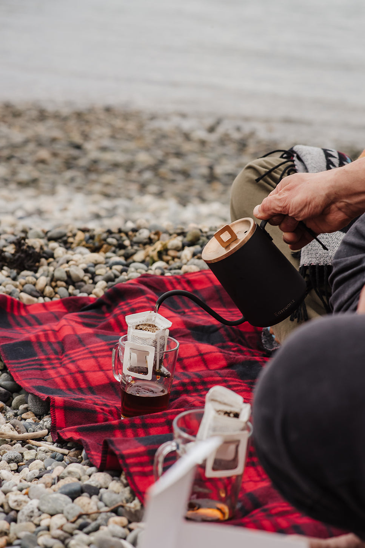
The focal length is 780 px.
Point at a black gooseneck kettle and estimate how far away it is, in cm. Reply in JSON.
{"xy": [250, 275], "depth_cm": 101.6}
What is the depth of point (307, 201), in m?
1.037
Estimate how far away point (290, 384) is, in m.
0.689
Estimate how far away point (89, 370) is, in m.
1.194
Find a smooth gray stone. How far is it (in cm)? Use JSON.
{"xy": [53, 503], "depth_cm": 90.1}
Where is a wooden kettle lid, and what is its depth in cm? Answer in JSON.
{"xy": [228, 240], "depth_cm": 102.2}
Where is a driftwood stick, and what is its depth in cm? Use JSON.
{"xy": [49, 446], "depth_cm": 103.3}
